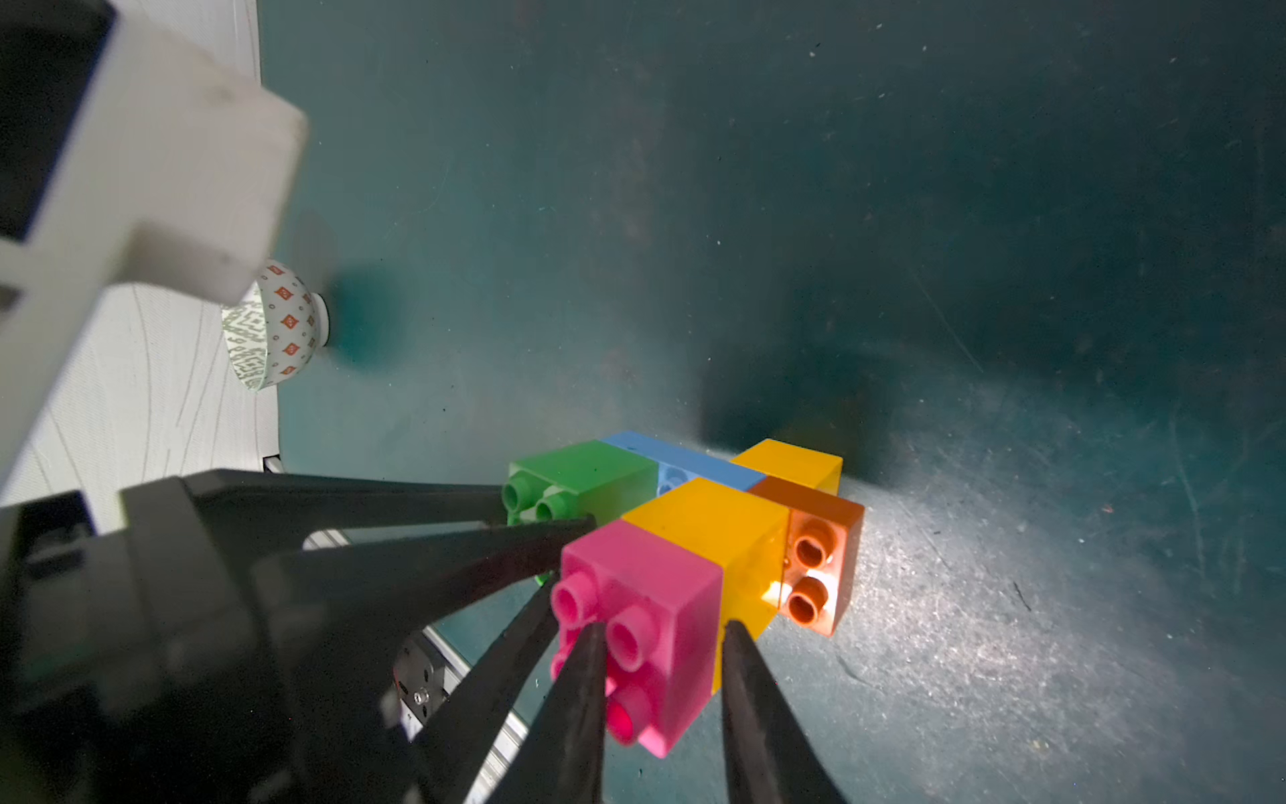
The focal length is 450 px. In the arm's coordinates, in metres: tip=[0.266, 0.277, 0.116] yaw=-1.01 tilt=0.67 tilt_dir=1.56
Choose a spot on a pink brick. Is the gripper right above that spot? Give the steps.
Pink brick: pixel (636, 584)
Going straight down, the gripper lands at: (655, 652)
Gap right in the picture ≈ -0.001 m
Gap up in the picture ≈ 0.016 m
Picture right, in the arm's axes = (cos(yaw), sin(yaw)) = (cos(-1.01), sin(-1.01)) = (0.532, -0.847)
Picture up, in the arm's axes = (-sin(yaw), cos(yaw)) = (0.847, 0.532)
Move = gap right * picture right + gap up * picture up = -0.001 * (0.532, -0.847) + 0.016 * (0.847, 0.532) = (0.013, 0.009) m
New position = tip + move = (0.266, 0.277) + (0.013, 0.009) = (0.279, 0.286) m
Length of the move = sqrt(0.013^2 + 0.009^2) = 0.016 m
Lined up (within 0.02 m)? 0.016 < 0.02, so yes
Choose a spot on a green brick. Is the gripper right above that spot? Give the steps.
Green brick: pixel (591, 478)
Going straight down, the gripper lands at: (655, 652)
Gap right in the picture ≈ -0.046 m
Gap up in the picture ≈ 0.019 m
Picture right, in the arm's axes = (cos(yaw), sin(yaw)) = (cos(-1.01), sin(-1.01)) = (0.532, -0.847)
Picture up, in the arm's axes = (-sin(yaw), cos(yaw)) = (0.847, 0.532)
Move = gap right * picture right + gap up * picture up = -0.046 * (0.532, -0.847) + 0.019 * (0.847, 0.532) = (-0.008, 0.049) m
New position = tip + move = (0.266, 0.277) + (-0.008, 0.049) = (0.258, 0.326) m
Length of the move = sqrt((-0.008)^2 + 0.049^2) = 0.050 m
Lined up (within 0.02 m)? 0.050 >= 0.02, so no
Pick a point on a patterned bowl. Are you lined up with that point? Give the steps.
Patterned bowl: pixel (278, 325)
Going straight down, the gripper lands at: (655, 652)
Gap right in the picture ≈ -0.430 m
Gap up in the picture ≈ 0.067 m
Picture right, in the arm's axes = (cos(yaw), sin(yaw)) = (cos(-1.01), sin(-1.01)) = (0.532, -0.847)
Picture up, in the arm's axes = (-sin(yaw), cos(yaw)) = (0.847, 0.532)
Move = gap right * picture right + gap up * picture up = -0.430 * (0.532, -0.847) + 0.067 * (0.847, 0.532) = (-0.172, 0.400) m
New position = tip + move = (0.266, 0.277) + (-0.172, 0.400) = (0.094, 0.677) m
Length of the move = sqrt((-0.172)^2 + 0.400^2) = 0.435 m
Lined up (within 0.02 m)? 0.435 >= 0.02, so no
